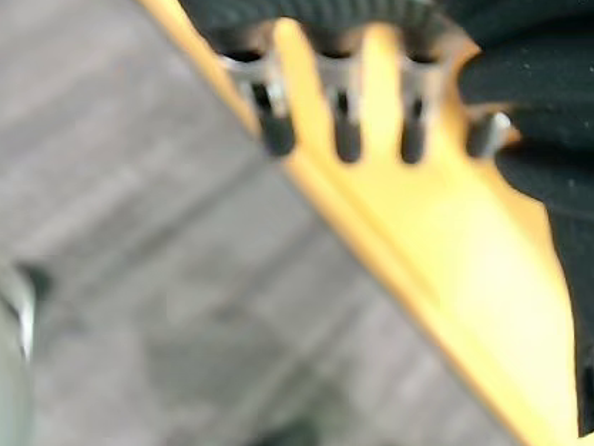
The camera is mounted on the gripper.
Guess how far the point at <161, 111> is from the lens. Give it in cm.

58.1 cm

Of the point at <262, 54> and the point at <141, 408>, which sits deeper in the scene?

The point at <141, 408>

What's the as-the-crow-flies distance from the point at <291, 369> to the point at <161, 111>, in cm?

37.2 cm

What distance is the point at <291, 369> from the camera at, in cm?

58.4 cm

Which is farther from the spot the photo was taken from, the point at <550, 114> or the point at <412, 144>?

The point at <412, 144>

